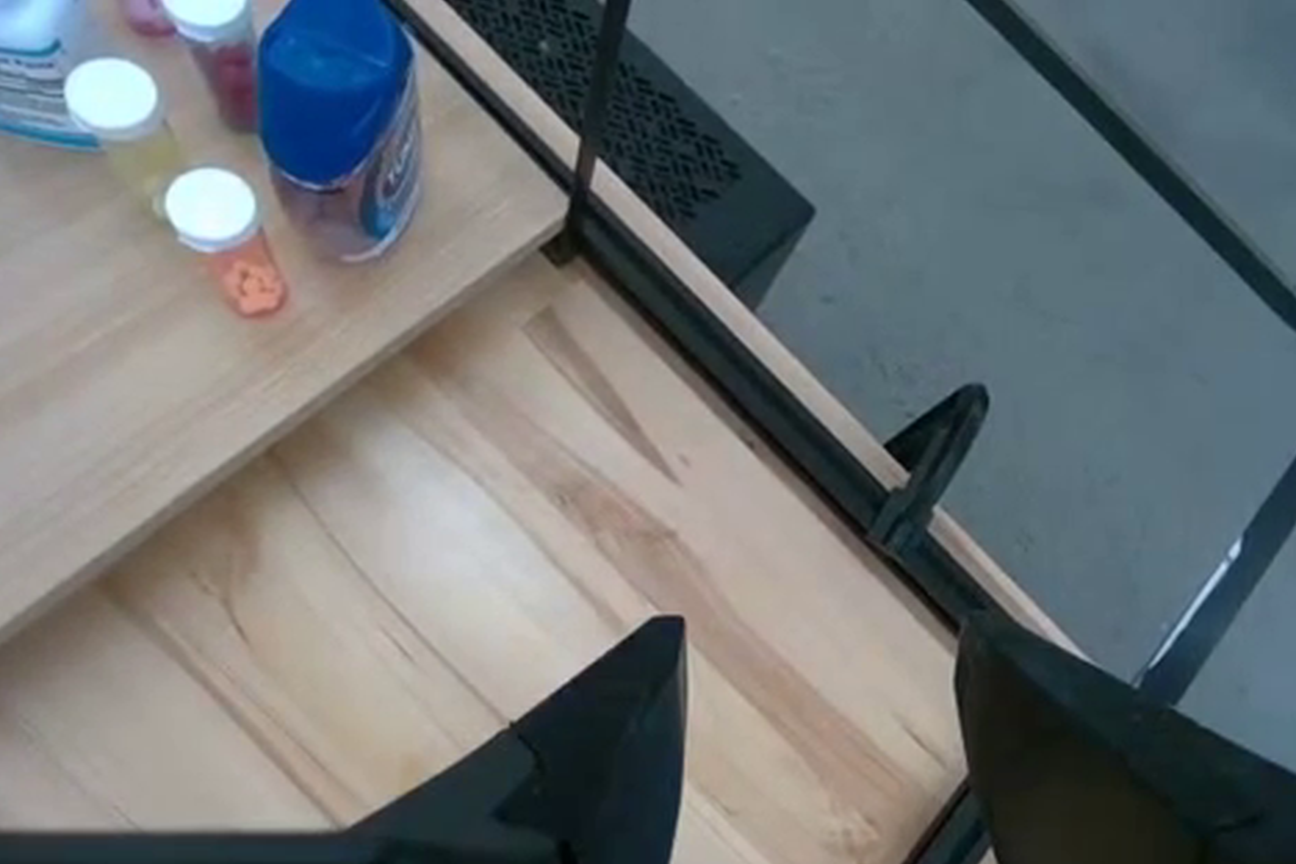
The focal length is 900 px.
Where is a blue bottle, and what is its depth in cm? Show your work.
Position in the image: (336, 56)
Endpoints: (261, 128), (419, 128)
Size in the image = 419 - 261 = 158 px
Physical size ≈ 5.2 cm
Depth = focal length × physical size / size in the image = 900 × 5.2 / 158 = 29.6 cm
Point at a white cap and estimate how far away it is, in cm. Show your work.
Position in the image: (209, 203)
Endpoints: (193, 170), (231, 246)
Size in the image = √((231 - 193)² + (246 - 170)²) = 85 px
Physical size ≈ 2.8 cm
Depth = focal length × physical size / size in the image = 900 × 2.8 / 85 = 29.6 cm
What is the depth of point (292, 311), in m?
0.35
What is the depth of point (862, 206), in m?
1.54
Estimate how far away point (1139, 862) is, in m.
0.07
